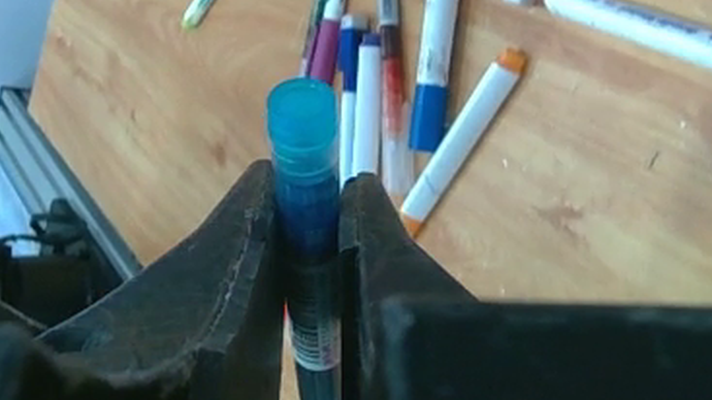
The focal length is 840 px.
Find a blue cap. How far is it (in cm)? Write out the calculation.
Position in the image: (427, 125)
Endpoints: (426, 152), (432, 86)
Size in the image = √((432 − 426)² + (152 − 86)²) = 66 px
True size ≈ 3.0 cm
Distance from the camera = focal length × true size ÷ size in the image = 840 × 3.0 ÷ 66 = 38.2 cm
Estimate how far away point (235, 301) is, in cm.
8.6
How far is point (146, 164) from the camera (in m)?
0.61
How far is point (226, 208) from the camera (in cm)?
11.6
